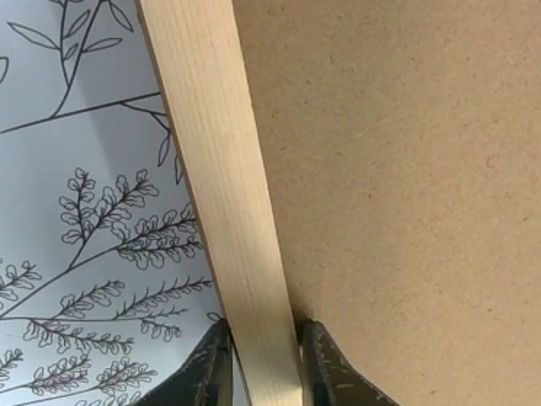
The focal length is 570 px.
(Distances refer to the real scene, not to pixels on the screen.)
The segment joining the spot at pixel (146,184) and the spot at pixel (201,147) has a length of 0.019 m.
In camera coordinates, the spot at pixel (464,2) has a depth of 0.129 m.
The spot at pixel (370,358) and the spot at pixel (383,259) are 0.035 m apart.
From the lens, the spot at pixel (383,259) is about 0.154 m away.
The depth at the spot at pixel (135,166) is 0.127 m.
